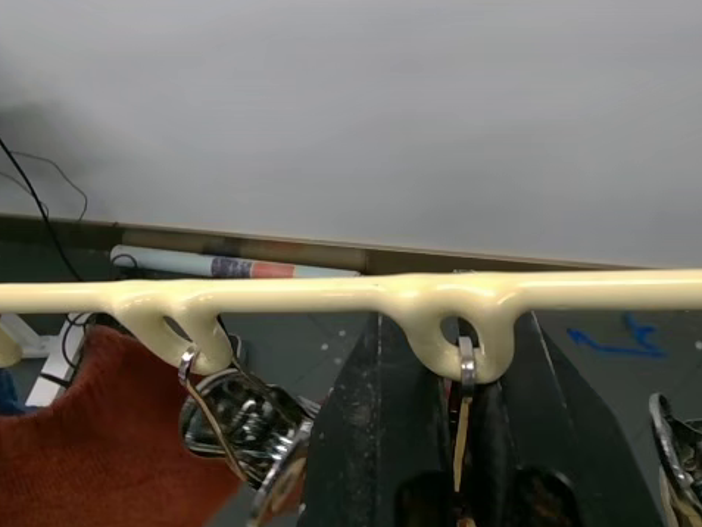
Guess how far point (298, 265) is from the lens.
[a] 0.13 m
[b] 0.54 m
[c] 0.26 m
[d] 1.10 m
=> d
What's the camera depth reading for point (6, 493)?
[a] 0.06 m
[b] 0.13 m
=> b
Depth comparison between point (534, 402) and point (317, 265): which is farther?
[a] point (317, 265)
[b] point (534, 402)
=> a
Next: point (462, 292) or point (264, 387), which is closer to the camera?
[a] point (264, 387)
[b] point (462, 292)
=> b
